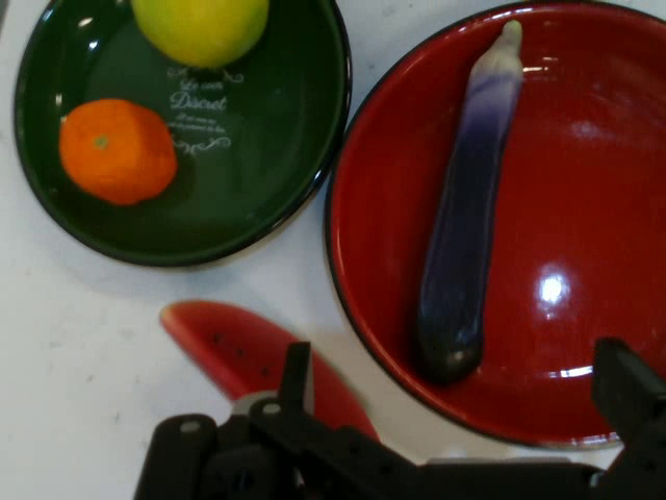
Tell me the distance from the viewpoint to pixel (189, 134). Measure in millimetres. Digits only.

429

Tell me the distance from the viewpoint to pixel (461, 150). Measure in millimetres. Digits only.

361

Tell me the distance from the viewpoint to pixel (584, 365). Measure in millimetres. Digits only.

363

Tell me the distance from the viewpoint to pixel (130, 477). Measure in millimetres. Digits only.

402

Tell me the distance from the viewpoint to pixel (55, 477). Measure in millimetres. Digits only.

410

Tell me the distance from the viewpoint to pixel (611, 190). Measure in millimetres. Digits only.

374

